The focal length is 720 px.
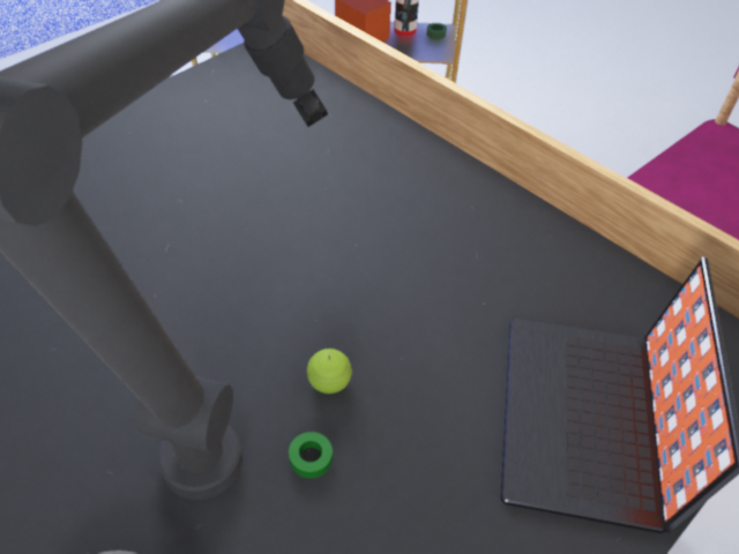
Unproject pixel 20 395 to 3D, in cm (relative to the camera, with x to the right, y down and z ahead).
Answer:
(-51.3, 17.4, 103.1)

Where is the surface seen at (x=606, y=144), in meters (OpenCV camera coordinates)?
(0.821, -0.458, 2.520)

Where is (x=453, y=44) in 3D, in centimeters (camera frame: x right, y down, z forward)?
(21.1, -58.9, 182.4)

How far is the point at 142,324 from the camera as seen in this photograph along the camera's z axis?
0.62m

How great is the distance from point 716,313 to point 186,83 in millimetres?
1149

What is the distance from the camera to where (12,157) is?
0.39 meters

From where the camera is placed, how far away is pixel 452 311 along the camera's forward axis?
3.810 feet

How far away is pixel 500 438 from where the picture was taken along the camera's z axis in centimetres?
101.5

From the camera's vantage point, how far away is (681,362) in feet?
3.20

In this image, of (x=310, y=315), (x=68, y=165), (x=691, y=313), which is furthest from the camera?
(x=310, y=315)

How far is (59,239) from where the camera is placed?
47.7cm

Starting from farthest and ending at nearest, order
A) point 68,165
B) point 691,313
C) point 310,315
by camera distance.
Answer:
point 310,315, point 691,313, point 68,165

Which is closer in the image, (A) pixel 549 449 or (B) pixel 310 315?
(A) pixel 549 449

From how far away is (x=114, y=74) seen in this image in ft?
1.73

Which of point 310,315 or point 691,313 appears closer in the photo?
point 691,313

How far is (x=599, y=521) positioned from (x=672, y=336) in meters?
0.28

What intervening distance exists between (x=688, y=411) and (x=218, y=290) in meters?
0.71

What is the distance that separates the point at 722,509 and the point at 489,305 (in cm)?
92.0

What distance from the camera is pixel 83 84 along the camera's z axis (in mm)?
485

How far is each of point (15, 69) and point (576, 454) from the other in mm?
831

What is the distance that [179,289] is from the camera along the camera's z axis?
1.17m

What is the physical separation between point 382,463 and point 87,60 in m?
0.67
